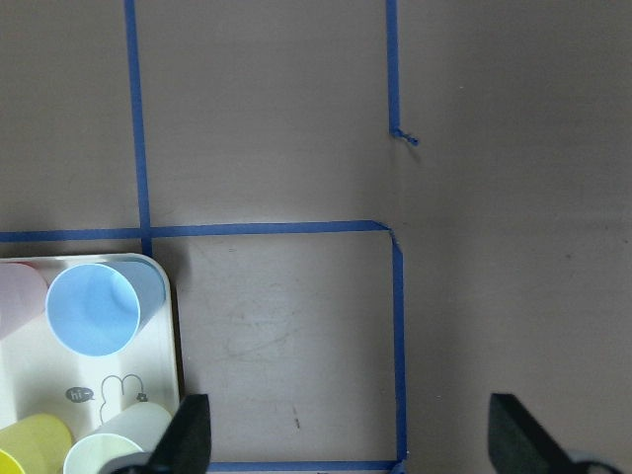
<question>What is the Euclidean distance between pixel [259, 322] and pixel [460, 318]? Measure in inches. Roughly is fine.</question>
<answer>8 inches</answer>
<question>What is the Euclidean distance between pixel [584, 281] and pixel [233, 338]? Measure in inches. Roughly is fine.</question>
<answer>13 inches</answer>
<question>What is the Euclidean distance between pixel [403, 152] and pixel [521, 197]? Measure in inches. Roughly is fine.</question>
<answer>5 inches</answer>
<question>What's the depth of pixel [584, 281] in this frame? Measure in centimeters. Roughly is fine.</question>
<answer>43 centimeters</answer>
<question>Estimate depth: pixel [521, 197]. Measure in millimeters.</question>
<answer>426 millimeters</answer>
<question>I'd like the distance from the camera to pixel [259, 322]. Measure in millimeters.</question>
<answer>444 millimeters</answer>
